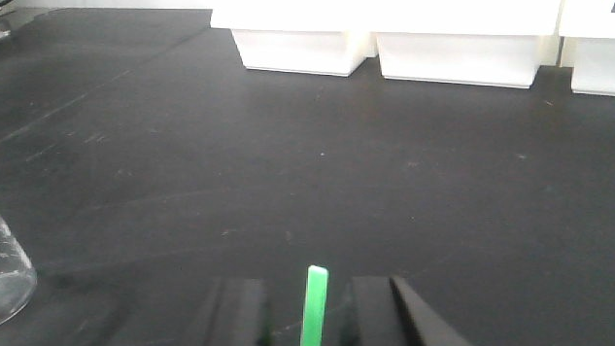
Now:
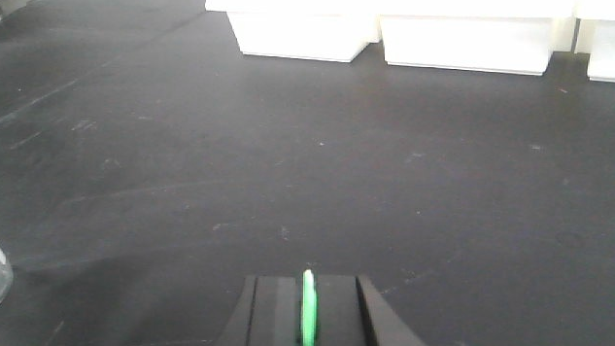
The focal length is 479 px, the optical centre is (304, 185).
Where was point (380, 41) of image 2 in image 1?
[376, 56]
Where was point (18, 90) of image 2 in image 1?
[31, 104]
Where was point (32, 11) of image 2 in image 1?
[39, 26]
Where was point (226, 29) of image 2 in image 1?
[230, 44]
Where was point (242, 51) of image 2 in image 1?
[245, 66]
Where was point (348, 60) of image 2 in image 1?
[346, 74]
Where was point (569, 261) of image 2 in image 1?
[551, 261]
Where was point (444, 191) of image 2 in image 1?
[437, 198]
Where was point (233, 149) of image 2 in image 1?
[239, 159]
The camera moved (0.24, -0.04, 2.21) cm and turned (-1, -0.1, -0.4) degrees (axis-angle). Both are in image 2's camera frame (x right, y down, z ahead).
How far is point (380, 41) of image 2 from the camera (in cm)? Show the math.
In image 1: (376, 56)
Lens distortion: small
With the camera's turn undone = (376, 56) rotated by (1, 0.1, 0.4) degrees = (378, 47)
Disparity in y = 47 - 41 = 6 px, too small to triangulate
Depth by eye ~ 45.5 cm
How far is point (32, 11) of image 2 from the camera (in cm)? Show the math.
In image 1: (39, 26)
Lens distortion: small
With the camera's turn undone = (39, 26) rotated by (1, 0.1, 0.4) degrees = (40, 15)
Disparity in x = 40 - 32 = 8 px, too small to triangulate
Depth by eye ~ 83.9 cm
